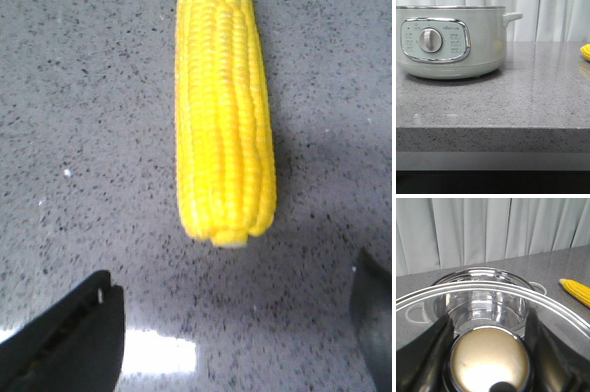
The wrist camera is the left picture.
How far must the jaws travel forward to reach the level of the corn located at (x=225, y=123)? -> Approximately 9.7 centimetres.
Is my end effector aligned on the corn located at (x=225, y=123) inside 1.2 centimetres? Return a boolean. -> false
